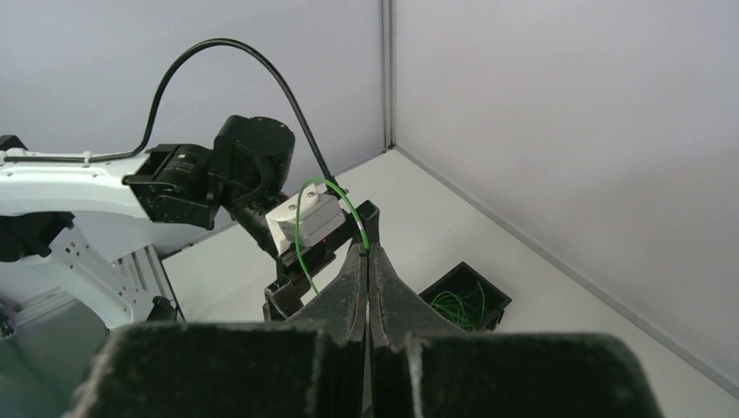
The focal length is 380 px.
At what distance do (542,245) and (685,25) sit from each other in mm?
488

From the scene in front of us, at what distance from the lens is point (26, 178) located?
0.37 meters

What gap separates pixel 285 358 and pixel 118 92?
2.811 feet

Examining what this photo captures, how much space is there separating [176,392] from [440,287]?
0.72 m

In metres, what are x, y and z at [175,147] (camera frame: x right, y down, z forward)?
(-0.204, -0.064, 0.387)

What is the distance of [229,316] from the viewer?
2.516 ft

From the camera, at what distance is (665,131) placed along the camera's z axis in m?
0.57

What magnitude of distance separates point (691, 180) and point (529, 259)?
0.34m

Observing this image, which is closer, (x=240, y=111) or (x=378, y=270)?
(x=378, y=270)

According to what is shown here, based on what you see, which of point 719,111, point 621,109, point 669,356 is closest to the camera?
point 719,111

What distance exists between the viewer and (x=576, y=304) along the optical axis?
751 millimetres

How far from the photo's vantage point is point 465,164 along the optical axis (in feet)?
3.17

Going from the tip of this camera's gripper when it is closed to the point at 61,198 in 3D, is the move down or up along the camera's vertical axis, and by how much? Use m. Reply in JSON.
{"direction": "up", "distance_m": 0.027}

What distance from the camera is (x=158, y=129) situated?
784 millimetres

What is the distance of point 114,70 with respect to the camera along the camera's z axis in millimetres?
682

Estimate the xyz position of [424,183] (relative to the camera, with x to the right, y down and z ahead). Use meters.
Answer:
(0.144, -0.072, 1.040)

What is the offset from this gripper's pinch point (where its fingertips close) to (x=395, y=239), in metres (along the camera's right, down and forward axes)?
(0.055, 0.056, 0.748)

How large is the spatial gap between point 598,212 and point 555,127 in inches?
7.20

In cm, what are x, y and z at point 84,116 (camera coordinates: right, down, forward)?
(-53.7, -17.3, 69.1)

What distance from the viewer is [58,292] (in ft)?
2.70

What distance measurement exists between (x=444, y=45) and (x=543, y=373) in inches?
36.27

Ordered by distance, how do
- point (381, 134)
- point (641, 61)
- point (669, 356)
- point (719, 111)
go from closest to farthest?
point (719, 111), point (641, 61), point (669, 356), point (381, 134)

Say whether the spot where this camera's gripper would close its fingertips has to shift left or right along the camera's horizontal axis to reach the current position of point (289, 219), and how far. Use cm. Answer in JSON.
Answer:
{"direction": "left", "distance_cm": 6.4}

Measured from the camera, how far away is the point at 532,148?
0.78m

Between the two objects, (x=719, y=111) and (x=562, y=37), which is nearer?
(x=719, y=111)

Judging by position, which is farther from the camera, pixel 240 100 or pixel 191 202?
pixel 240 100

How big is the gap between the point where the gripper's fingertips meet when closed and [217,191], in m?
0.28
